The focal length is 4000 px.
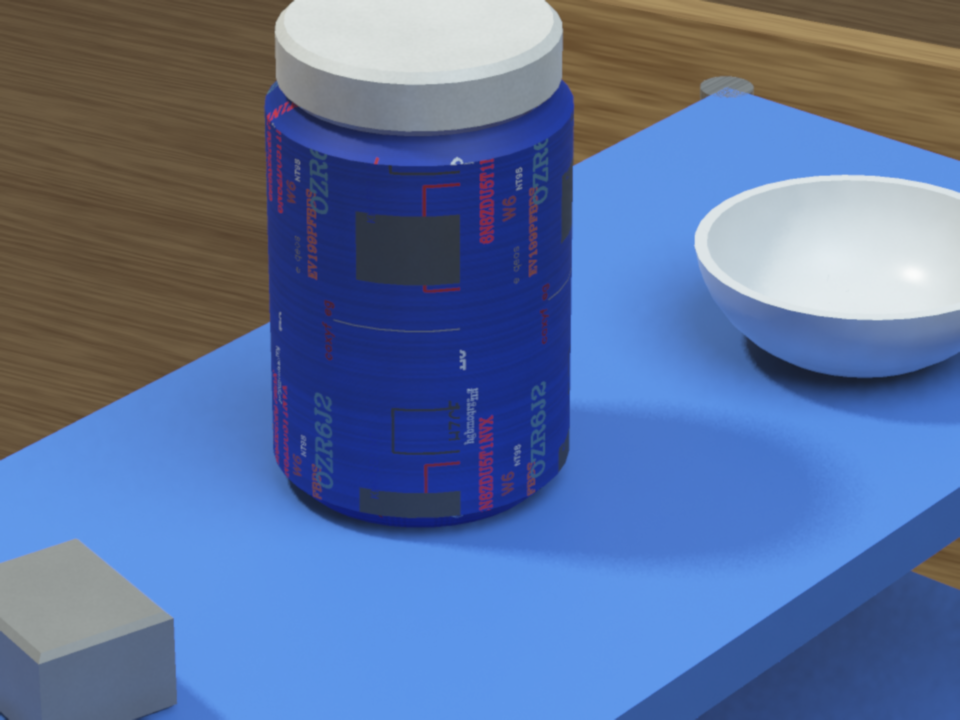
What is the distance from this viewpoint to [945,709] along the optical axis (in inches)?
42.82

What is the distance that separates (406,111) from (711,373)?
0.150 m

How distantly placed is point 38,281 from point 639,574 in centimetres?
285.5

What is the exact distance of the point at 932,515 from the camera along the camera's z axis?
921 mm

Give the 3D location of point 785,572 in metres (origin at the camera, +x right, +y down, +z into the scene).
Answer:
(0.068, 0.047, 0.892)

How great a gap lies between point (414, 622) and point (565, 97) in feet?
0.399

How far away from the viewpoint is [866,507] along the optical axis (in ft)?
3.014

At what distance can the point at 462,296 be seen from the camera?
34.55 inches

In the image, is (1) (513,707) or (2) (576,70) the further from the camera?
(2) (576,70)

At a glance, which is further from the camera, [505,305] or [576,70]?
[576,70]

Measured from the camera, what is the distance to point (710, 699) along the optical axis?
867 mm

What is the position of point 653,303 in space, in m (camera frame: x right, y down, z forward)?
(0.044, -0.014, 1.011)

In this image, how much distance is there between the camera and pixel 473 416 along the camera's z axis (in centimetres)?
89.2

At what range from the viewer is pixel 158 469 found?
93.4 cm

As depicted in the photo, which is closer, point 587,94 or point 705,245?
point 705,245

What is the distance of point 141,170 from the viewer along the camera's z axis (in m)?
3.928

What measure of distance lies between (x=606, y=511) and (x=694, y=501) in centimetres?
2.1
